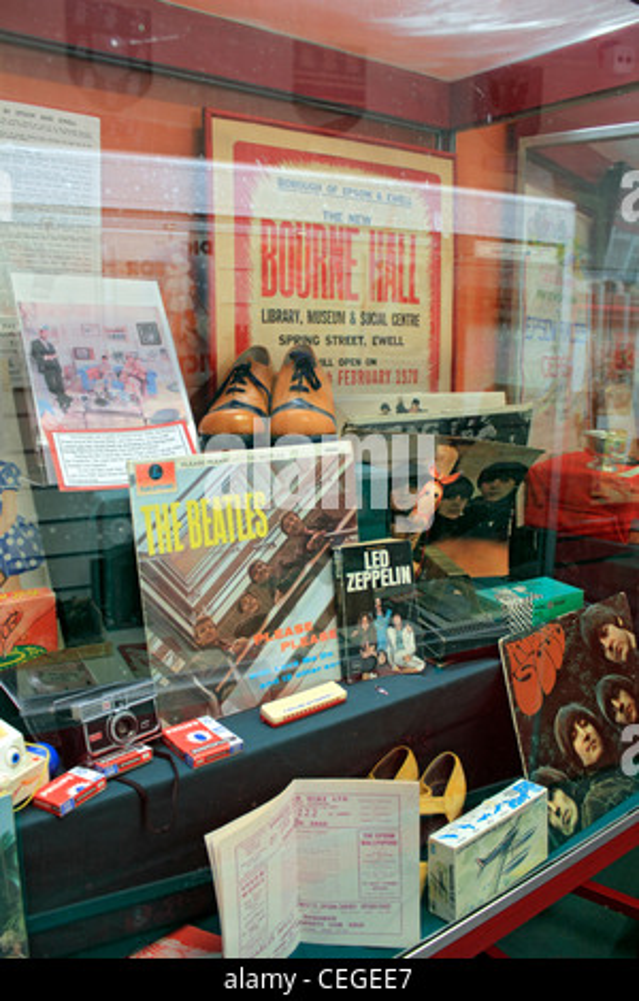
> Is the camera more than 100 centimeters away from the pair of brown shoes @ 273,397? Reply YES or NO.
YES
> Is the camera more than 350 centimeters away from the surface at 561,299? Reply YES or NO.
NO
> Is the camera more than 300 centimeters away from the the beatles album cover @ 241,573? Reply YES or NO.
NO
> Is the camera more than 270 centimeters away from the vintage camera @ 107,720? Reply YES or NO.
NO
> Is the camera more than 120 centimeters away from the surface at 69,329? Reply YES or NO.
YES
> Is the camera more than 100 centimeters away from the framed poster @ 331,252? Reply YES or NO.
YES
